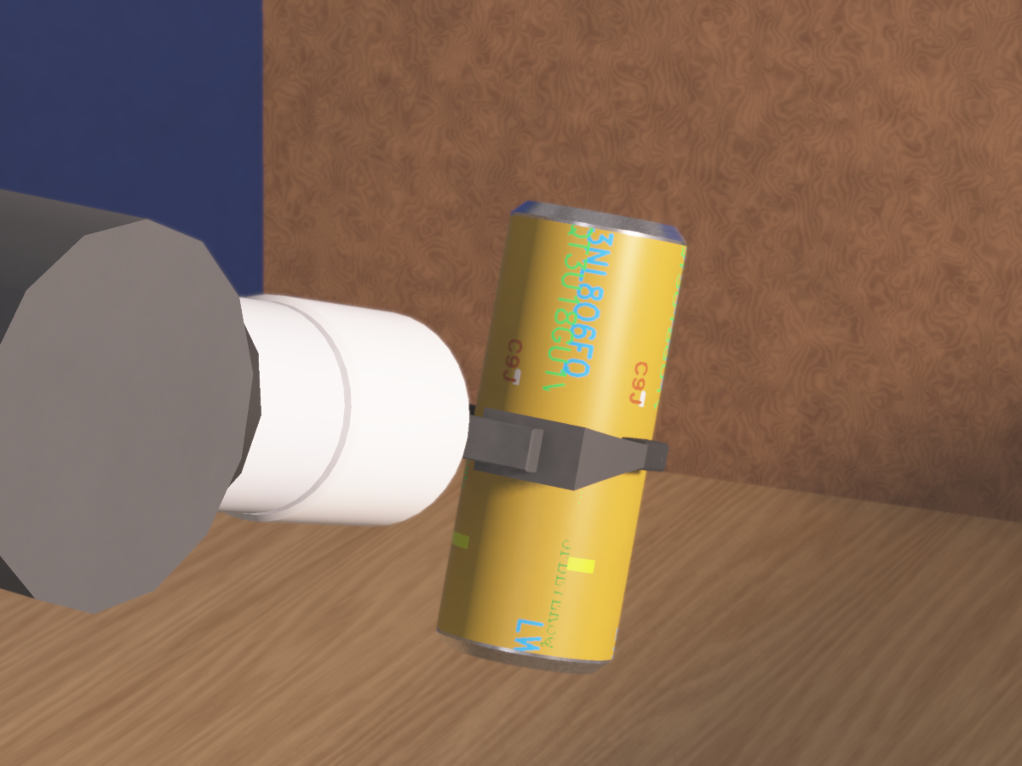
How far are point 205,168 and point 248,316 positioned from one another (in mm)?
3238

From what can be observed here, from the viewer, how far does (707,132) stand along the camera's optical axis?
2.151 meters

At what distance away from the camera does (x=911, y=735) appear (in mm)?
1780

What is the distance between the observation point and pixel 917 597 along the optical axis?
6.537 feet

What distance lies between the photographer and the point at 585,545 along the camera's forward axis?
3.202 feet

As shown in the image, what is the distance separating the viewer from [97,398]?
71.3 cm

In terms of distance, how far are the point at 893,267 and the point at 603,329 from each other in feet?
3.848

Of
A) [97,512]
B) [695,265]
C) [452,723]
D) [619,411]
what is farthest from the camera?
[695,265]

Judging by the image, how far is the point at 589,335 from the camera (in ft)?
3.187

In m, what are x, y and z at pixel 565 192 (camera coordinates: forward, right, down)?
(2.202, 0.035, -0.124)

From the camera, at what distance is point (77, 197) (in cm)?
409.3

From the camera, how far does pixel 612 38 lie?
2.162m

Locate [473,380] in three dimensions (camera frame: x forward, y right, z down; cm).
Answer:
(226.2, -2.5, -0.2)

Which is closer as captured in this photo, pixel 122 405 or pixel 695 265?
pixel 122 405

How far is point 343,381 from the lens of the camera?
33.11 inches

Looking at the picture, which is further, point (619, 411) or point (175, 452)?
point (619, 411)

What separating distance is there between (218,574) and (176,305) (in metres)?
1.293

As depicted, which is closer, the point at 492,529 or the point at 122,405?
the point at 122,405

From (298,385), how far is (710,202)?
1361 millimetres

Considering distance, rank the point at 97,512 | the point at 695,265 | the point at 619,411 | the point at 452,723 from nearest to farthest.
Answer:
the point at 97,512, the point at 619,411, the point at 452,723, the point at 695,265

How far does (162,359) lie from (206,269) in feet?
0.074

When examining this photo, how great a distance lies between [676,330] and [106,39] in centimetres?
196.3

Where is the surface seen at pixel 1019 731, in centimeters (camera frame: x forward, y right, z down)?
(178.9, 27.0, 18.5)
